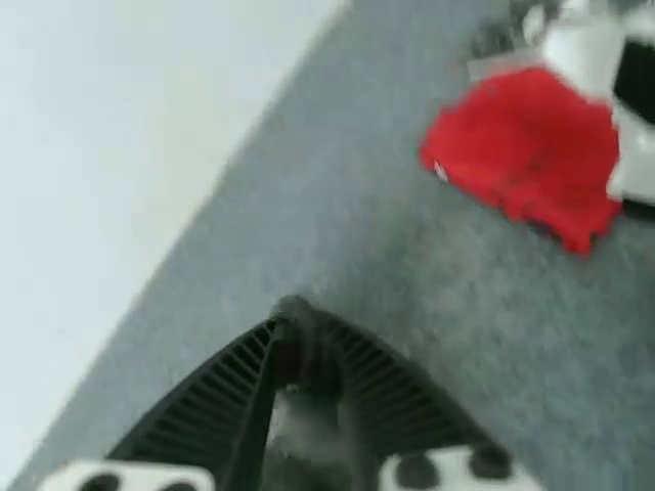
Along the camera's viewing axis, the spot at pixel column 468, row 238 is 0.408 metres out.
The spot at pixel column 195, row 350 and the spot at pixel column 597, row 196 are 0.385 metres apart.
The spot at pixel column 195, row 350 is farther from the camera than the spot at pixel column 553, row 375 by 0.133 metres.
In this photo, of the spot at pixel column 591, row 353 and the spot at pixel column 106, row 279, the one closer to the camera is the spot at pixel column 591, row 353.
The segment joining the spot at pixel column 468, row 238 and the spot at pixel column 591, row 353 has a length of 0.130 metres.
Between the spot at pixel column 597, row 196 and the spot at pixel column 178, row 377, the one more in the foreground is the spot at pixel column 597, row 196.
